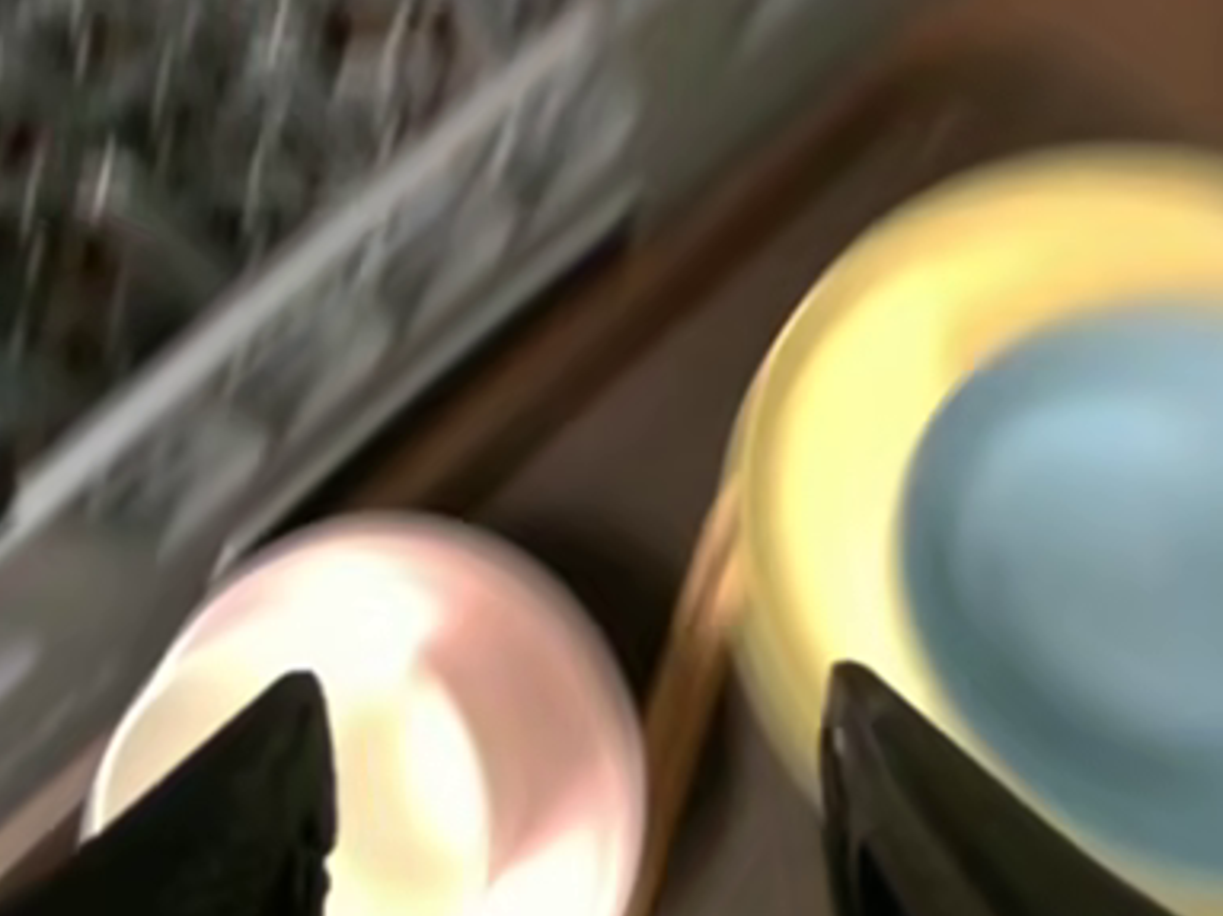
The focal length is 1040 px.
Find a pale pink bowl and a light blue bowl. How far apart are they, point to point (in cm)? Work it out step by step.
Pale pink bowl: at (397, 604), depth: about 25.1 cm
Light blue bowl: at (1221, 611), depth: about 24.7 cm
Difference across the image: about 19.8 cm
Depth difference = 25.1 - 24.7 = 0.4 cm
Distance = sqrt(difference across the image^2 + depth difference^2) = sqrt(19.8^2 + 0.4^2) = 19.8 cm
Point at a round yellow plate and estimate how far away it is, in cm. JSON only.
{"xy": [1064, 234], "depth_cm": 27.2}
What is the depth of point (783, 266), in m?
0.299
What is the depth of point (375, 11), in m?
0.334
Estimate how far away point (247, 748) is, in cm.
7.8
